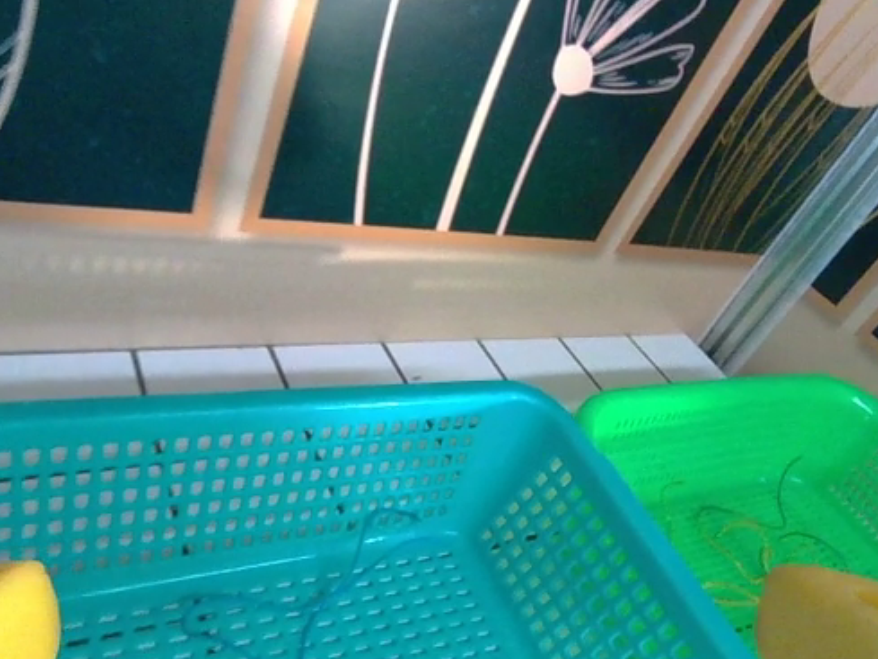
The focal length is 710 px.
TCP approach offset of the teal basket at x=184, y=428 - 20.4 centimeters
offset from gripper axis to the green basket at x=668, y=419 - right 18.9 centimeters and down 19.8 centimeters
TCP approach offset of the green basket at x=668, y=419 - 35.5 centimeters
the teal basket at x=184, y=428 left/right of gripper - left
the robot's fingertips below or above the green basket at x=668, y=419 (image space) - below
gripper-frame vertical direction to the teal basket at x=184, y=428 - down
